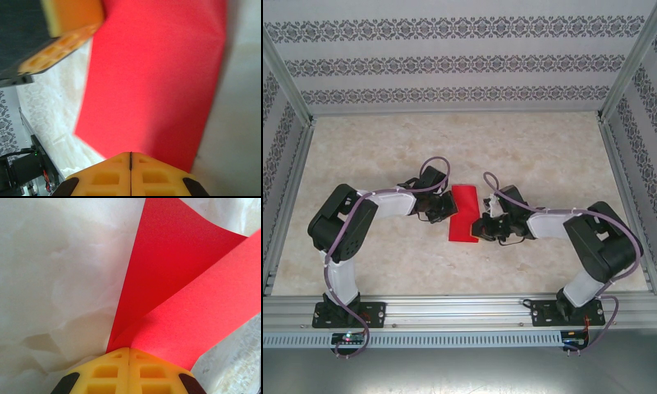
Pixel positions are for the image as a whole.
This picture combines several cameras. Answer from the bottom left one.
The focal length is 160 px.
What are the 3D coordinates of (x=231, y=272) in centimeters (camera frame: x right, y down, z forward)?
(7.5, -1.8, 11.5)

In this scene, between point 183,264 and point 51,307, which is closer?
point 51,307

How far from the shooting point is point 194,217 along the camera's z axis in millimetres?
88

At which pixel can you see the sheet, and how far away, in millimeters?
[183,279], 98 millimeters

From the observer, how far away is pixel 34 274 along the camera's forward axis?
5.5cm

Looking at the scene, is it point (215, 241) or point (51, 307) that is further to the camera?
point (215, 241)

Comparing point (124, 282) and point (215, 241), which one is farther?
point (215, 241)

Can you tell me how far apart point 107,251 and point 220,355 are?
0.633ft

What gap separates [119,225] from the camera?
0.067m

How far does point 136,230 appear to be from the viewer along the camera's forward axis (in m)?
0.072

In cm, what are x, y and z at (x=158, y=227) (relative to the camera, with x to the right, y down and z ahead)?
(1.5, -3.3, 7.7)

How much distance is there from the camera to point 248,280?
12.9cm

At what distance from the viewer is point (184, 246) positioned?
0.090 meters

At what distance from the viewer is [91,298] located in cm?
7.0

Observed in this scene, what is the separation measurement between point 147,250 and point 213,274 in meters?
0.058

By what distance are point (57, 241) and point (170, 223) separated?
0.180ft

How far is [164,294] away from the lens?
0.308ft
